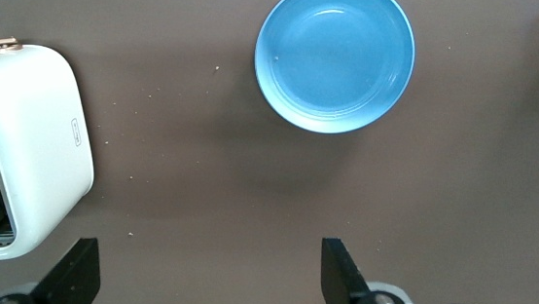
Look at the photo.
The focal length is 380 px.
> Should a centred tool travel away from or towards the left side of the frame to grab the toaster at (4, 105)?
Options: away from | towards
towards
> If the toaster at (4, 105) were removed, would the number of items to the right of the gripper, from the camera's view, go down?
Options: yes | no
no
